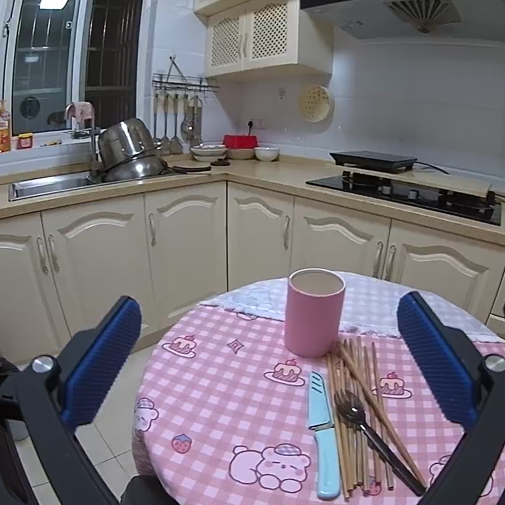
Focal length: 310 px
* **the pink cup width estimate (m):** 0.076
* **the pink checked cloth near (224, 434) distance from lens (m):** 0.277
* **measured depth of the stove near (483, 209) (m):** 0.945
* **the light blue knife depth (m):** 0.221
